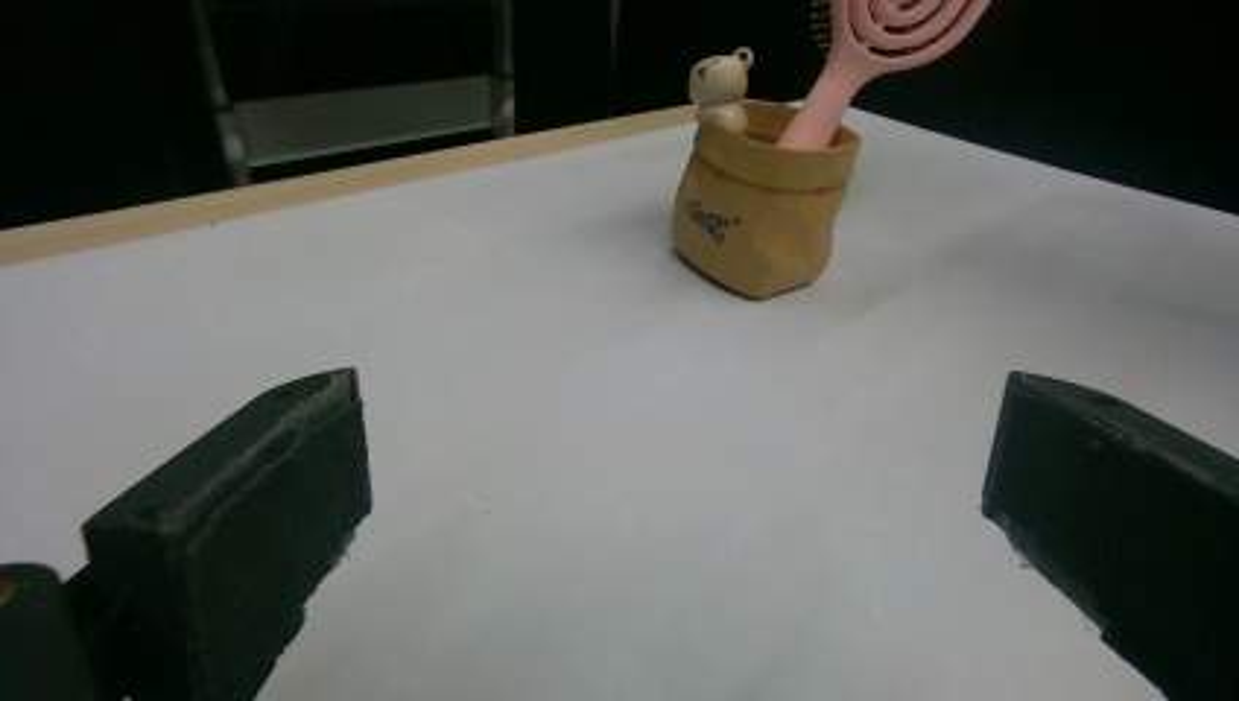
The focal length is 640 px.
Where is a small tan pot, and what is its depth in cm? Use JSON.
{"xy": [758, 197], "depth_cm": 28.8}
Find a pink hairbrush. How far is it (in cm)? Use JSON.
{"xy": [892, 36], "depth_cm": 27.7}
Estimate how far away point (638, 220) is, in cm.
38.8
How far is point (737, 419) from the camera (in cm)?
25.0
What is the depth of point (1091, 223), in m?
0.453
